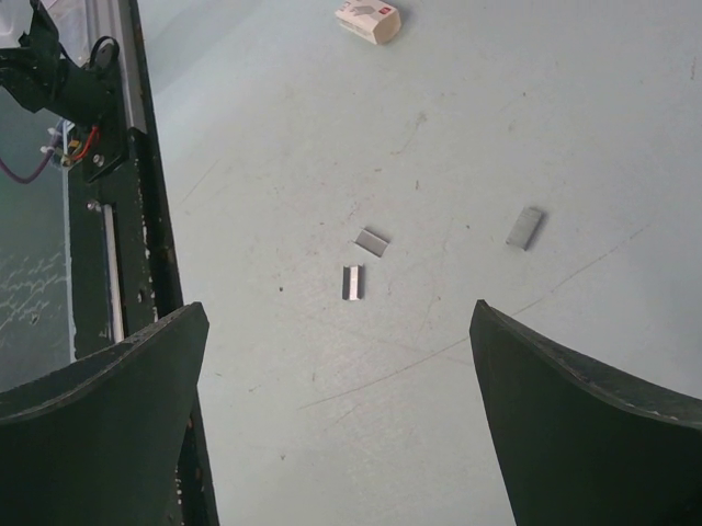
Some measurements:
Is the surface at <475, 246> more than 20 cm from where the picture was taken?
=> yep
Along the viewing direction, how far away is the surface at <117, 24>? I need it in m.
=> around 0.626 m
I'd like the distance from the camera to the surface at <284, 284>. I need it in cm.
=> around 39.2 cm
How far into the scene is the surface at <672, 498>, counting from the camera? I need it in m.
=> around 0.061 m
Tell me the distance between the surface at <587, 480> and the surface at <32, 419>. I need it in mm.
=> around 88 mm
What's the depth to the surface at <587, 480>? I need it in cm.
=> around 8.1 cm
